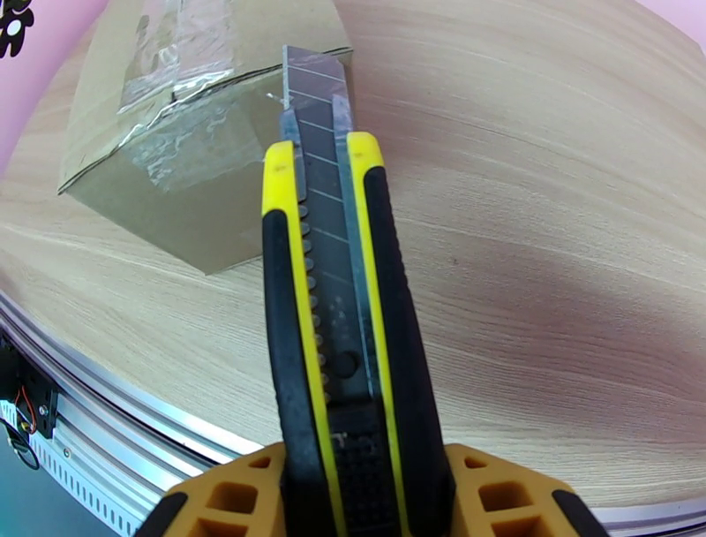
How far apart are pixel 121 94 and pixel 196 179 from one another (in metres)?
0.060

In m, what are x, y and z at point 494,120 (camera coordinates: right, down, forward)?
(0.111, -0.133, 0.281)

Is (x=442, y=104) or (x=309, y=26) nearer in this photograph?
(x=309, y=26)

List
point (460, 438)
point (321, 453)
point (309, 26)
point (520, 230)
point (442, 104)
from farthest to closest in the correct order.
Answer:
1. point (442, 104)
2. point (520, 230)
3. point (460, 438)
4. point (309, 26)
5. point (321, 453)

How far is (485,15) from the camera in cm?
30.9

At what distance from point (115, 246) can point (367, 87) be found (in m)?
0.275

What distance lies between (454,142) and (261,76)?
0.651ft

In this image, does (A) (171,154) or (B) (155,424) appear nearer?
(A) (171,154)

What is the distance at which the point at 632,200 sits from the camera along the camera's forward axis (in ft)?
0.849

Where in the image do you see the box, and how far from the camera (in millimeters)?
(176, 142), 131 millimeters

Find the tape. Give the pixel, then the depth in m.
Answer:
[168, 97], 0.121 m

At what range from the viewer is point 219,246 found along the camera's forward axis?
231mm

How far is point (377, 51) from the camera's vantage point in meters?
0.304

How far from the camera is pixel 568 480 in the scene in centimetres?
21.9

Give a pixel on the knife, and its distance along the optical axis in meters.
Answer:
(341, 291), 0.079 meters

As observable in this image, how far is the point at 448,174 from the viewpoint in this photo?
0.274 meters

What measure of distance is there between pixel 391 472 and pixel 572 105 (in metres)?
0.352

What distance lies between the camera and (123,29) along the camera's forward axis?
136mm

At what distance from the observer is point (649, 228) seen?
9.94 inches

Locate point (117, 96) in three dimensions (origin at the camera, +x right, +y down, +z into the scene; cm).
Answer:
(-11.4, -8.3, 12.4)
